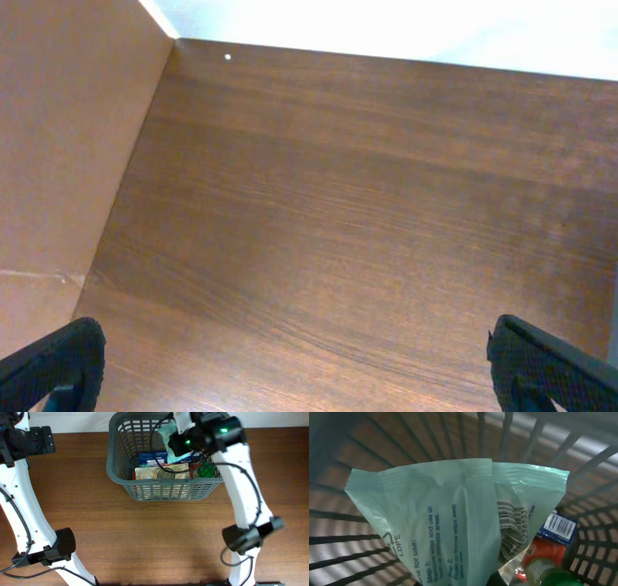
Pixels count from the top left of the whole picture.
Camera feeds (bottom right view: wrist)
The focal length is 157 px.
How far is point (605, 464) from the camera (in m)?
0.174
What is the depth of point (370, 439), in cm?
21.7
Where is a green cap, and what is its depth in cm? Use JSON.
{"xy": [557, 578], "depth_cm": 22.9}
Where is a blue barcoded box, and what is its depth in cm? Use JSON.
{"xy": [557, 525], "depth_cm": 26.9}
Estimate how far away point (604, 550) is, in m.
0.249
